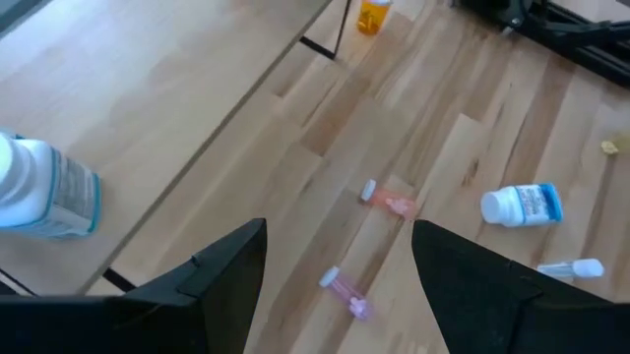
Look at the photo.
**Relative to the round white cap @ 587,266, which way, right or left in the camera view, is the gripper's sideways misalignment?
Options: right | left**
left

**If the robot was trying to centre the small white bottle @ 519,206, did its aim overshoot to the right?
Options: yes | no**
no

